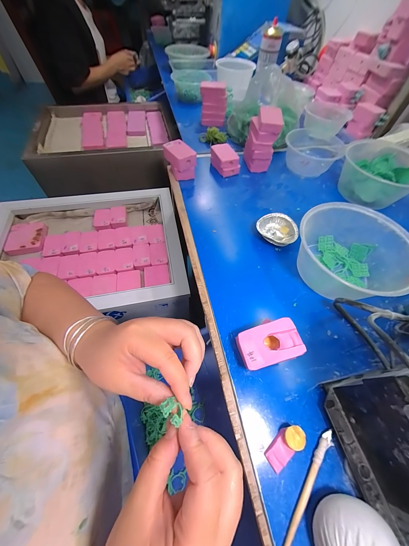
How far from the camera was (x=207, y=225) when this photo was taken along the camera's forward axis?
15.65 inches

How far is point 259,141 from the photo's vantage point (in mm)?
436

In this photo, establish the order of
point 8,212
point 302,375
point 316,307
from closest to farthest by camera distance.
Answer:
point 302,375 < point 316,307 < point 8,212

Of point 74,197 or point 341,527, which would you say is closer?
point 341,527

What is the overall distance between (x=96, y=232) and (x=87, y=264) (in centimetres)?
11.6

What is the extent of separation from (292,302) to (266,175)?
1.125ft

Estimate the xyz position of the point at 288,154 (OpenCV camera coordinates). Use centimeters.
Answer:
(21.1, -29.7, 51.5)

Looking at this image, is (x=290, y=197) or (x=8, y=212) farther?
(x=8, y=212)

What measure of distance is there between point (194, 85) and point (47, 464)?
3.005 ft

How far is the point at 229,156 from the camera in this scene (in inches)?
17.96

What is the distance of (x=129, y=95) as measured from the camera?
109.8cm

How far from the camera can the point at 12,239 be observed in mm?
559

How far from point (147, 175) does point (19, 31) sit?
65.4cm

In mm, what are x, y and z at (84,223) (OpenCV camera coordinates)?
(-374, -155, 641)

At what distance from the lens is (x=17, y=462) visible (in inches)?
6.25

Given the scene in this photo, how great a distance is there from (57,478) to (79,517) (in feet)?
0.110

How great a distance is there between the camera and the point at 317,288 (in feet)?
1.106

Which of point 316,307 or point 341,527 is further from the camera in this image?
point 316,307

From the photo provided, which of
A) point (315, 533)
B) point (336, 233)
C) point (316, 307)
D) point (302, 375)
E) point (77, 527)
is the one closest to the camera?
point (77, 527)

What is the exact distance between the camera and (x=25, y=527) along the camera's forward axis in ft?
0.461

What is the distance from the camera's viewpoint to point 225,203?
434 millimetres

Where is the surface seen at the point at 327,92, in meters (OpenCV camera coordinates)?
(0.384, -0.565, 0.642)

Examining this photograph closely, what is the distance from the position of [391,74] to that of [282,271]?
2.235ft
